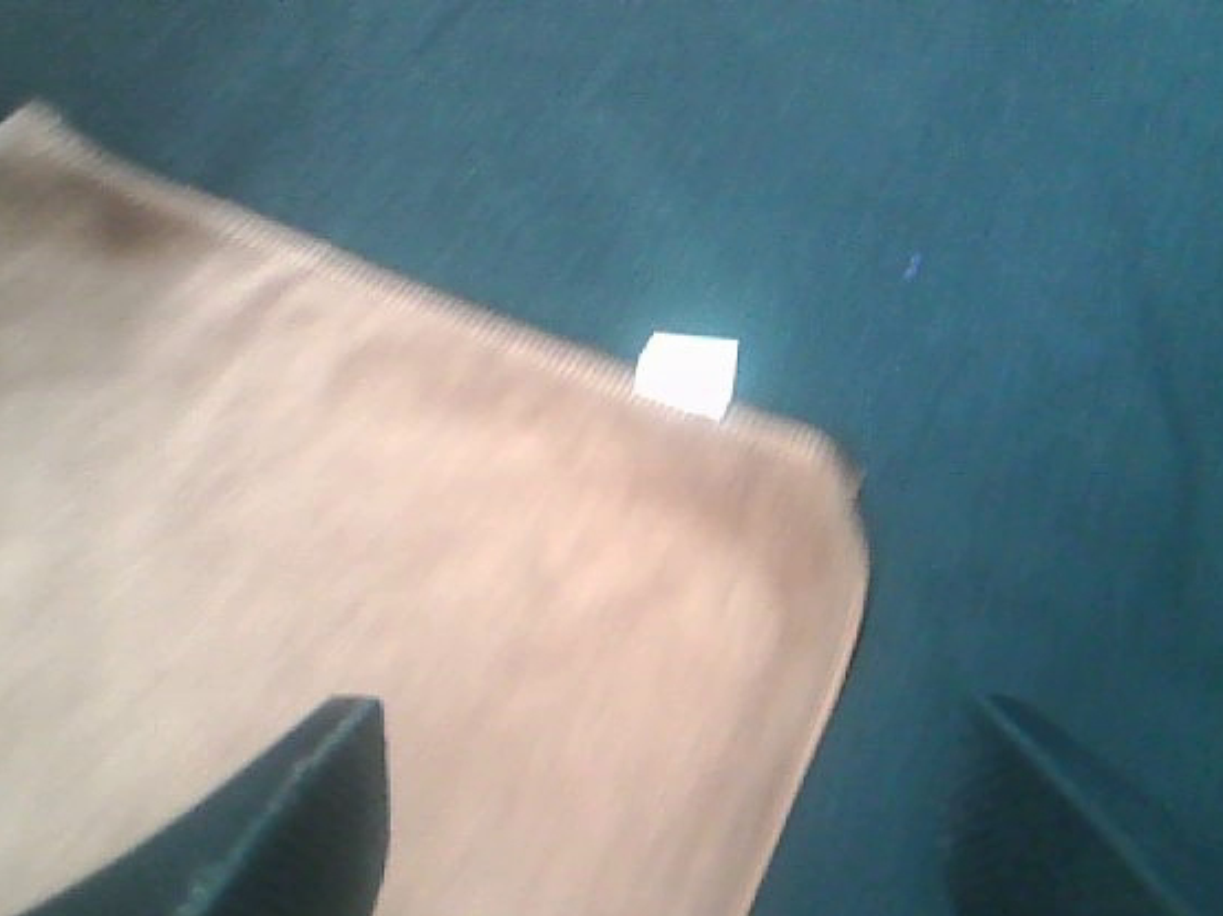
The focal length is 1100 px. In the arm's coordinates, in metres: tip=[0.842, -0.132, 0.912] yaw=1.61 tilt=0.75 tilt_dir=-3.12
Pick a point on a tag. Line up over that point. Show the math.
Tag: pixel (687, 371)
Going straight down, the gripper lands at: (640, 872)
Gap right in the picture ≈ 0.013 m
Gap up in the picture ≈ 0.138 m
Picture right, in the arm's axes = (cos(yaw), sin(yaw)) = (cos(1.61), sin(1.61)) = (-0.039, 0.999)
Picture up, in the arm's axes = (-sin(yaw), cos(yaw)) = (-0.999, -0.039)
Move = gap right × picture right + gap up × picture up = 0.013 × (-0.039, 0.999) + 0.138 × (-0.999, -0.039) = (-0.138, 0.008) m
Goal = tip + move = (0.842, -0.132) + (-0.138, 0.008) = (0.704, -0.124) m
Distance to move = √((-0.138)² + 0.008²) = 0.138 m
Lined up already (within 0.02 m)? 0.138 ≥ 0.02, so no
